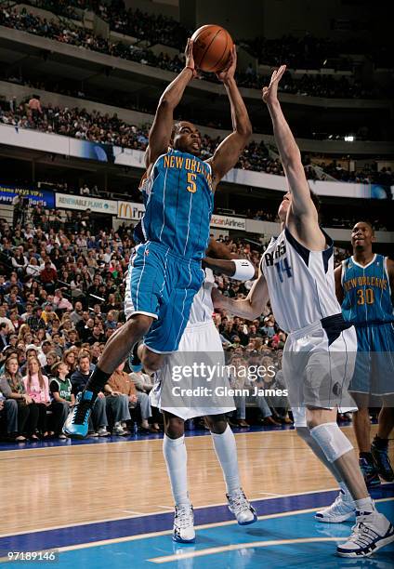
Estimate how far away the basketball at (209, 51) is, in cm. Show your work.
Endpoints: (212, 24), (212, 73)
Real size: about 33.6 cm
Size in the image = 73 - 24 = 49 px
Focal length: about 700 px
Depth = focal length * real size / size in the image = 700 * 33.6 / 49 = 480.0 cm
